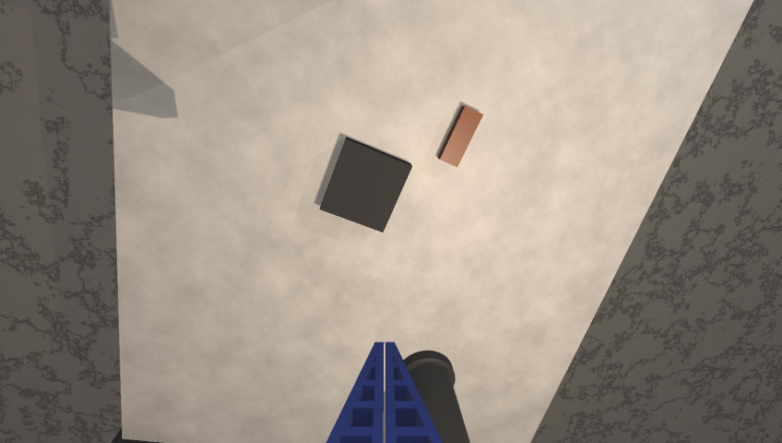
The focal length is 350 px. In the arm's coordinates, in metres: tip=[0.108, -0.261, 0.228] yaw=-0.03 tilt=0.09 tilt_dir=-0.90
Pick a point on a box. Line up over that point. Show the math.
Box: pixel (365, 185)
Spot straight below the gripper: (371, 184)
Gap right in the image ≈ -0.007 m
Gap up in the image ≈ 0.000 m
Image right, in the arm's axes = (cos(yaw), sin(yaw)) = (cos(-0.03), sin(-0.03)) = (1.000, -0.030)
Image up, in the arm's axes = (-sin(yaw), cos(yaw)) = (0.030, 1.000)
Move = gap right * image right + gap up * image up = -0.007 * (1.000, -0.030) + 0.000 * (0.030, 1.000) = (-0.007, 0.000) m
New position = tip + move = (0.108, -0.261) + (-0.007, 0.000) = (0.101, -0.261) m
Distance to move = sqrt((-0.007)^2 + 0.000^2) = 0.007 m
Lined up already (within 0.02 m)? 0.007 < 0.02, so yes
